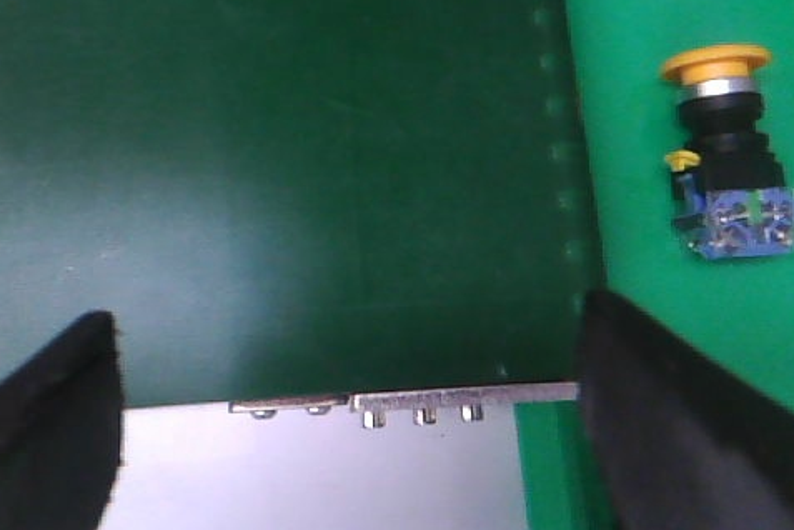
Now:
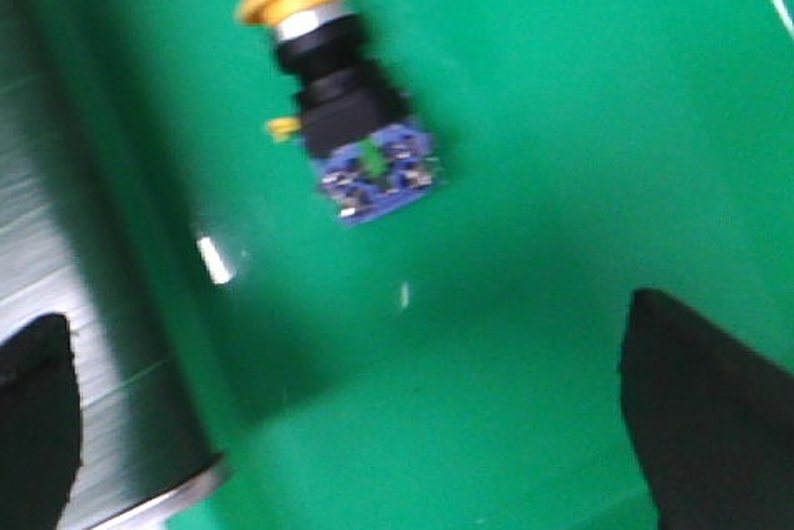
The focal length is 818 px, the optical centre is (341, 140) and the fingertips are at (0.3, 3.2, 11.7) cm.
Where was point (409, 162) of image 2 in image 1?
[781, 223]
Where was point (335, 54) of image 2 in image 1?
[735, 119]
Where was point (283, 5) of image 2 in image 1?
[703, 70]
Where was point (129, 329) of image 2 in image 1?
[589, 258]
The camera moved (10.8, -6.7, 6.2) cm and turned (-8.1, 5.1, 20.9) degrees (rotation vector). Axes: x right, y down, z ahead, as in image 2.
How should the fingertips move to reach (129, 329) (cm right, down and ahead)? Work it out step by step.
Same point in image 1: (589, 258)
Lens distortion: small
With the camera's turn undone = (589, 258) rotated by (8.1, -5.1, -20.9) degrees = (517, 62)
Shift in x = 517 − 129 = 388 px
Pixels from centre = 517 − 341 = 176 px
Depth = (focal length × move right − pixels from centre × move ahead) ÷ shift = (818 × 10.8 − 176 × 6.2) ÷ 388 = (8834.4 − 1091.2) ÷ 388 = 7743.2 ÷ 388 = 20.0 cm
Right of the camera = (x − centre x) × depth ÷ focal length = (129 − 341) × 20.0 ÷ 818 = -5.2 cm
Down from the camera = (y − centre y) × depth ÷ focal length = (329 − 140) × 20.0 ÷ 818 = 4.6 cm
From the fingertips = (right, down, depth) − fingertips = (-5.2, 4.6, 20.0) − (0.3, 3.2, 11.7) = (-5.5, 1.4, 8.3) cm
If I closed now, would that point be between the fingertips? no
